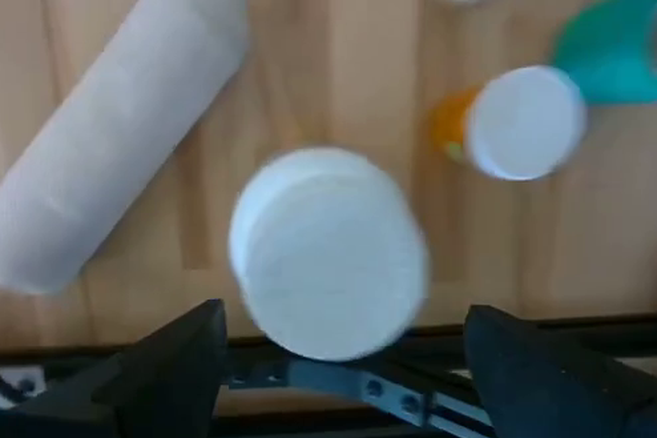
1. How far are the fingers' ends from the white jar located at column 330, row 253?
I estimate 1.7 centimeters.
